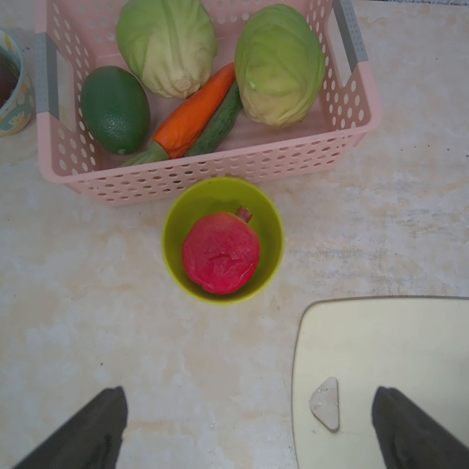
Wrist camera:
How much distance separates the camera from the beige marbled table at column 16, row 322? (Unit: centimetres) 27.0
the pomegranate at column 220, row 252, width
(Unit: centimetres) 6.7
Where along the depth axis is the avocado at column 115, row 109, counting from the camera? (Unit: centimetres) 25.6
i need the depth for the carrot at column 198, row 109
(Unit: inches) 11.3
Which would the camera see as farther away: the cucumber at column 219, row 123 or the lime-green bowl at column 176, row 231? cucumber
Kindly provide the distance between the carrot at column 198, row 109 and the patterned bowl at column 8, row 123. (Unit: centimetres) 19.8
